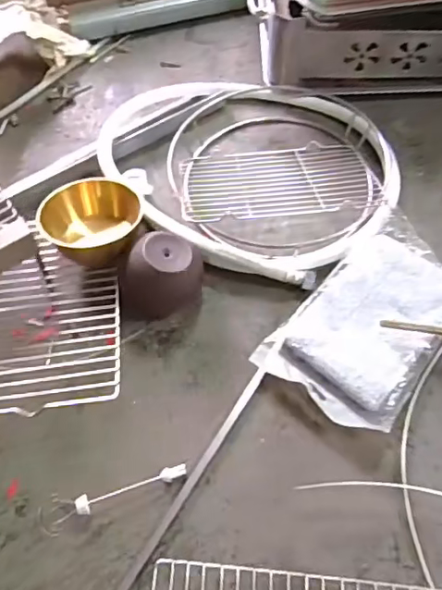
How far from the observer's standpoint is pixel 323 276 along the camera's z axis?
65.3 cm

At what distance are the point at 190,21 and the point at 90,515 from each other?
2.608 ft

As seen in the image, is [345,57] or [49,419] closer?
[49,419]

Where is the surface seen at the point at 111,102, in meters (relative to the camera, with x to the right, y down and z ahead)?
(-0.178, -0.313, 0.845)

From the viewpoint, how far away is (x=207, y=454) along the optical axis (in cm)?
57.8

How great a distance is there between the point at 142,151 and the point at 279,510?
509 millimetres

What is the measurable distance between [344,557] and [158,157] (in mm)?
546

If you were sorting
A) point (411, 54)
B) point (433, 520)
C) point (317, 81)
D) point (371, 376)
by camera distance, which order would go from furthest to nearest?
point (317, 81)
point (411, 54)
point (371, 376)
point (433, 520)

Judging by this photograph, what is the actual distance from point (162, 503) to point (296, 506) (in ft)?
0.431

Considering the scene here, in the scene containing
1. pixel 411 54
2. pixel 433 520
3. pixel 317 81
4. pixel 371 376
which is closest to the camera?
pixel 433 520

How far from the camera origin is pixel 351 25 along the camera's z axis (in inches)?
28.45

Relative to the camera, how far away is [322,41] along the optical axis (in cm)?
74.6

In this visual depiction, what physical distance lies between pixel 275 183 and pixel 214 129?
164mm

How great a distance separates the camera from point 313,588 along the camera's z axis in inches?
20.04

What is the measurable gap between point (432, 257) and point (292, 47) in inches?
14.11

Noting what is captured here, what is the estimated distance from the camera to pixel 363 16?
0.712 metres

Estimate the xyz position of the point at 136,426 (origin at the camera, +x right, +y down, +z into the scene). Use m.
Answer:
(-0.091, 0.139, 0.588)

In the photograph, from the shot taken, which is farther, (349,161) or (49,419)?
(349,161)

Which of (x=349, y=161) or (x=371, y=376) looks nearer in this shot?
(x=371, y=376)

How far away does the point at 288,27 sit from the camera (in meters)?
0.738

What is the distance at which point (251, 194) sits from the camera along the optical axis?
2.237 feet

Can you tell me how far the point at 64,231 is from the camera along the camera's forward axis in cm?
66.6

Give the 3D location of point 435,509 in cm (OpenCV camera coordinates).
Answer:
(20.2, 20.1, 54.4)
